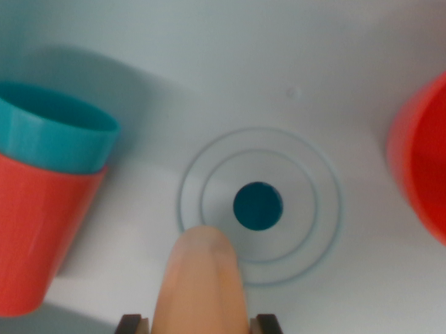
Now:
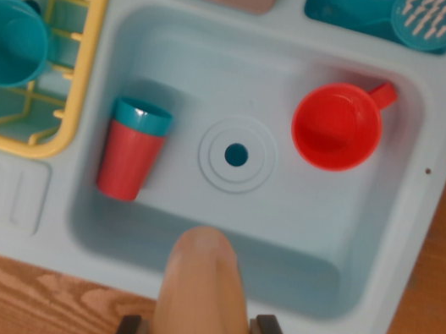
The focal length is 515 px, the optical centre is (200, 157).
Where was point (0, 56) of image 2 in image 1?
out of view
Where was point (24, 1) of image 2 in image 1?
out of view
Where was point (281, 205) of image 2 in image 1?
[352, 310]
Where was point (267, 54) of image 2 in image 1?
out of view
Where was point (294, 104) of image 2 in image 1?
[384, 99]
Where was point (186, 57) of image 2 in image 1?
out of view
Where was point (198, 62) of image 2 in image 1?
[177, 8]
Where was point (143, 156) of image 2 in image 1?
[46, 221]
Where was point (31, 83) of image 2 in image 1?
out of view
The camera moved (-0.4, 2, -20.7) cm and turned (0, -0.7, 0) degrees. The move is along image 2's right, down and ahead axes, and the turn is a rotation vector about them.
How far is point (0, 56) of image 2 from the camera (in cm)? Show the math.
In image 1: out of view, so can't triangulate
Estimated depth ≈ 37.7 cm
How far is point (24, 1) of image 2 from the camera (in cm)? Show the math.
In image 1: out of view, so can't triangulate
Estimated depth ≈ 38.3 cm
